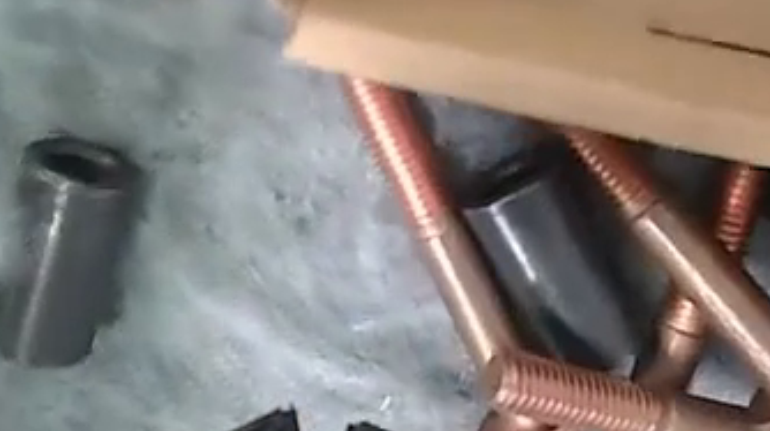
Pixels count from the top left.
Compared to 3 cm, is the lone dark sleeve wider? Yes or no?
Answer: No.
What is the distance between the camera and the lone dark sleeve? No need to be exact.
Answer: About 17 cm.
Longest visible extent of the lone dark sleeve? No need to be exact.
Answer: About 4 cm.
